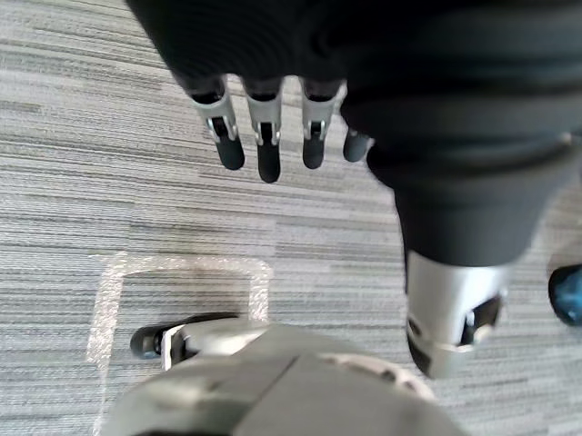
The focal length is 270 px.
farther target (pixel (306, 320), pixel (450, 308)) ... pixel (306, 320)
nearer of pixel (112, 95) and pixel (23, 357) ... pixel (23, 357)
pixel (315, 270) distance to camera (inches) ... 24.8
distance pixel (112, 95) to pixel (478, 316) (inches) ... 29.2
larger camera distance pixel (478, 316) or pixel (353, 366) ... pixel (353, 366)
